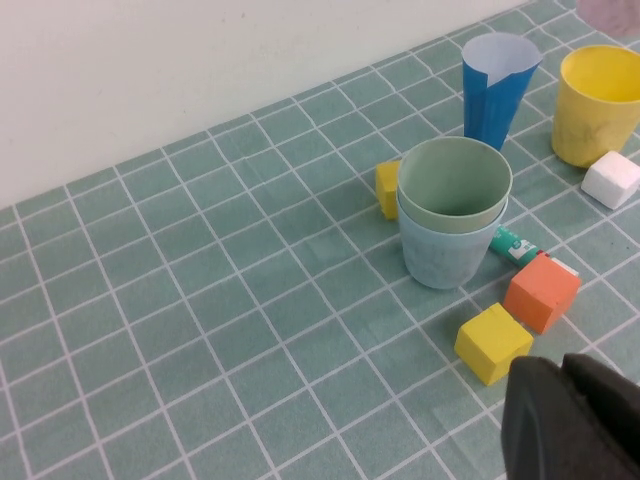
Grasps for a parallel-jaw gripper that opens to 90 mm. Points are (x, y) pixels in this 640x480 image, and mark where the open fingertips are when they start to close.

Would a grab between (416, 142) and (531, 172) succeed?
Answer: No

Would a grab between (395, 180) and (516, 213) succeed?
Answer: Yes

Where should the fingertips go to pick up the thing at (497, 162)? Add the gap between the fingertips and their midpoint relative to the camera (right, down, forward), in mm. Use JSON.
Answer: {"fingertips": [[387, 194], [515, 210]], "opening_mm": 90, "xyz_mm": [91, -32, 436]}

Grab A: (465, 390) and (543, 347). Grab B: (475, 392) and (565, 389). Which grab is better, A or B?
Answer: A

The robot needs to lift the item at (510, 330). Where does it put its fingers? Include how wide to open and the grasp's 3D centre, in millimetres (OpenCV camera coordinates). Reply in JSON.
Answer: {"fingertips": [[451, 364], [536, 359]], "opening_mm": 60, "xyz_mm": [121, 81, 432]}

